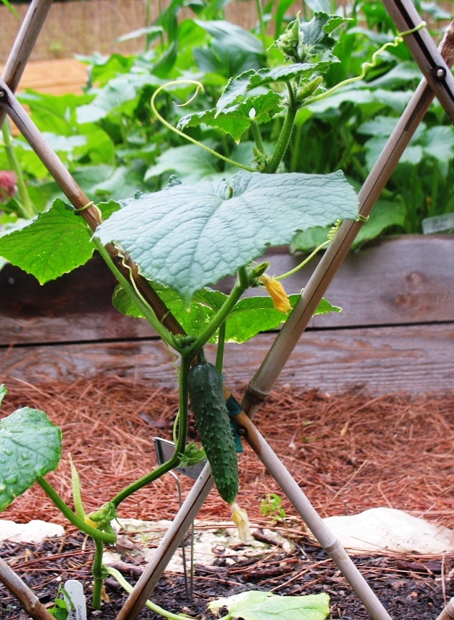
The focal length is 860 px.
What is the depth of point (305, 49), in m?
0.582
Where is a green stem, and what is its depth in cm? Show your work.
Pixel: (179, 442)
Edges: (116, 507), (192, 356)
Size in pixels = √((192 - 116)² + (507 - 356)²) = 169 px
True size ≈ 12.2 cm
Depth = focal length · true size / size in pixels = 860 · 12.2 / 169 = 62.1 cm
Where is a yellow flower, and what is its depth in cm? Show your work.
Pixel: (241, 522)
Edges: (234, 502), (247, 544)
Size in pixels = √((247 - 234)² + (544 - 502)²) = 44 px
True size ≈ 3.1 cm
Depth = focal length · true size / size in pixels = 860 · 3.1 / 44 = 60.6 cm
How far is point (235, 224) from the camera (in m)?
0.513
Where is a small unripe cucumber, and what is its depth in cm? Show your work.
Pixel: (214, 426)
Edges: (198, 355), (231, 503)
Size in pixels = √((231 - 198)² + (503 - 355)²) = 152 px
True size ≈ 10.2 cm
Depth = focal length · true size / size in pixels = 860 · 10.2 / 152 = 57.7 cm
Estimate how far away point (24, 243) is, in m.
0.654
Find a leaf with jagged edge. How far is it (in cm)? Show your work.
Pixel: (224, 224)
Edges: (101, 241), (353, 192)
Size in pixels = √((353 - 101)² + (241 - 192)²) = 257 px
True size ≈ 15.4 cm
Depth = focal length · true size / size in pixels = 860 · 15.4 / 257 = 51.5 cm
